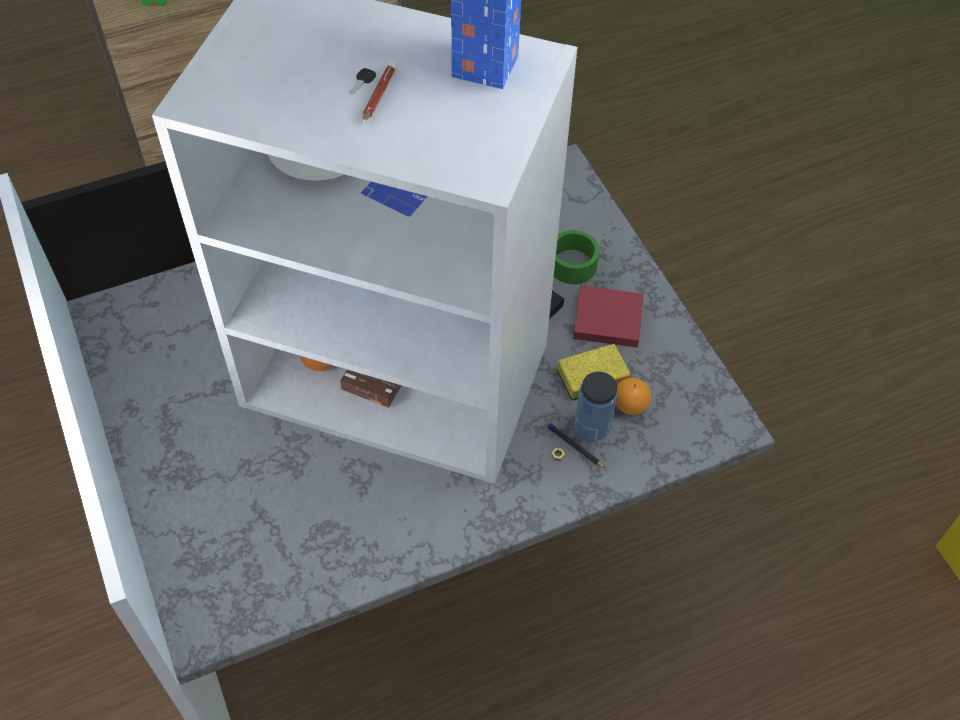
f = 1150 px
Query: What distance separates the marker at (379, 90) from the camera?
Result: 146 cm
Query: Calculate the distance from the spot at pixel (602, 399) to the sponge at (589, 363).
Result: 17 cm
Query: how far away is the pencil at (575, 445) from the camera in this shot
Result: 197 cm
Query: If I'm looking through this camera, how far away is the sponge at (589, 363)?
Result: 204 cm
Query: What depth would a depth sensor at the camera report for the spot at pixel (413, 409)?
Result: 200 cm
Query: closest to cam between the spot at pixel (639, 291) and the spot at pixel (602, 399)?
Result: The spot at pixel (602, 399)
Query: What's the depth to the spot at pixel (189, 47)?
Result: 329 cm
